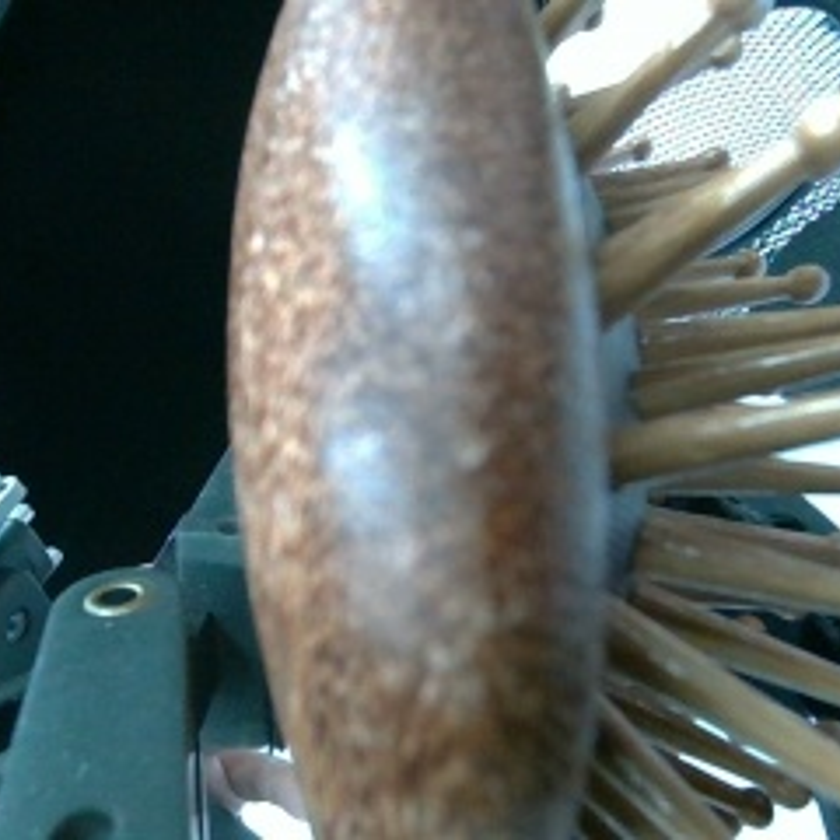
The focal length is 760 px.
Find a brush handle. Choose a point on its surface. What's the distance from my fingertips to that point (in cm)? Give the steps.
Where the fingertips would meet: pixel (472, 463), depth: about 11.2 cm
Brush handle: pixel (414, 323), depth: about 5.1 cm
Ahead = object depth - fingertip depth = 5.1 - 11.2 = -6.1 cm
Right of the fingertips: about -0.9 cm
Down from the fingertips: about -1.3 cm
Total distance = sqrt(ahead^2 + right^2 + down^2) = sqrt((-6.1)^2 + (-0.9)^2 + (-1.3)^2) = 6.3 cm
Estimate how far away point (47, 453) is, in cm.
112.0
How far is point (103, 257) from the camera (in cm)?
114.3
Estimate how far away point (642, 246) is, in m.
0.067
